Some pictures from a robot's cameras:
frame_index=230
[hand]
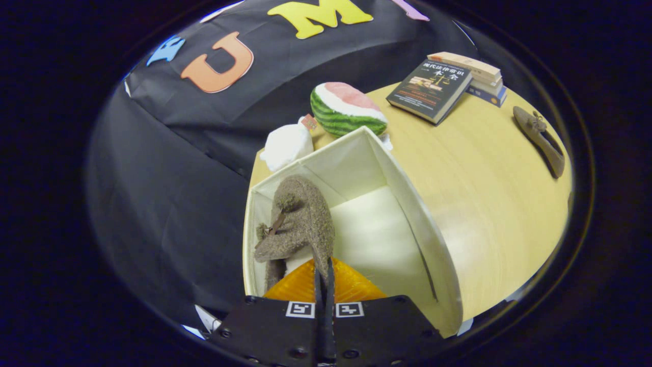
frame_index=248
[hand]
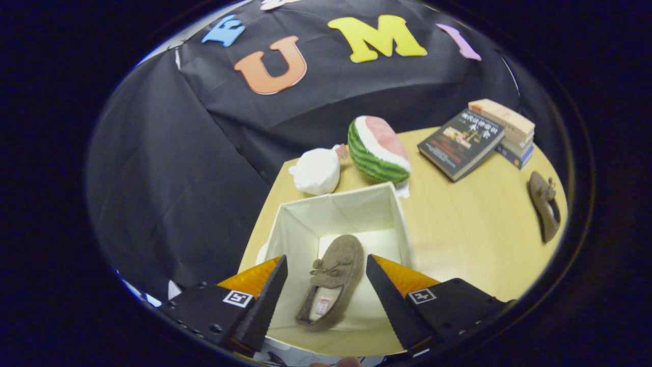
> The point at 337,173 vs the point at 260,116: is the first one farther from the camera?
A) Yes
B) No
B
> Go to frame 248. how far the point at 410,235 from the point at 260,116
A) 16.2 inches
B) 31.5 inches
B
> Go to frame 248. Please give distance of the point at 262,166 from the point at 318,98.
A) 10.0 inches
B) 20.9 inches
B
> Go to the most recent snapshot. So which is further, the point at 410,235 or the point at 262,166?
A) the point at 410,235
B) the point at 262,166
B
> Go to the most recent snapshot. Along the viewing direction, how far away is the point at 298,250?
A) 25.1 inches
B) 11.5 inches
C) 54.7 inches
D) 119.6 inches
B
